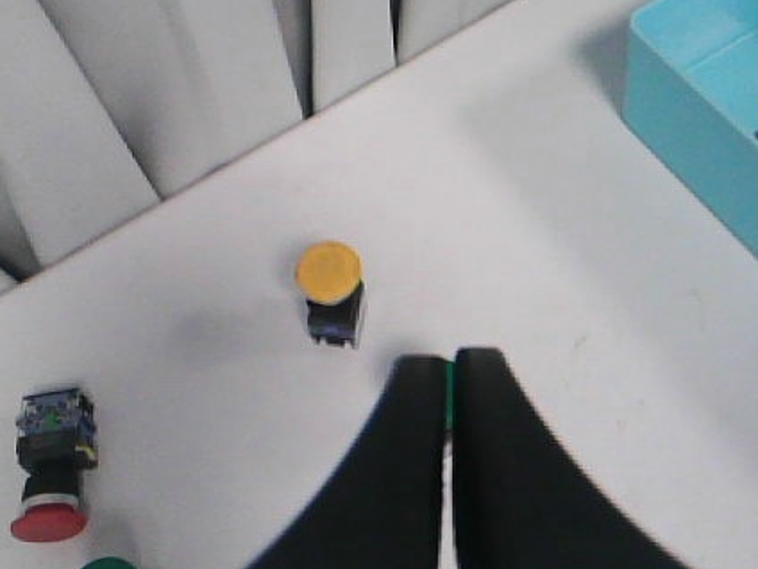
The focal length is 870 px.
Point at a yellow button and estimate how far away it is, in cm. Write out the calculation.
Pixel: (331, 263)
Edges: (295, 273), (360, 273)
Size in the image = 360 − 295 = 65 px
Physical size ≈ 3.6 cm
Depth = focal length × physical size ÷ size in the image = 870 × 3.6 ÷ 65 = 48.2 cm
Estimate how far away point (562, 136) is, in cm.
64.6
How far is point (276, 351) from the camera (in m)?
0.557
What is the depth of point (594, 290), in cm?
58.1
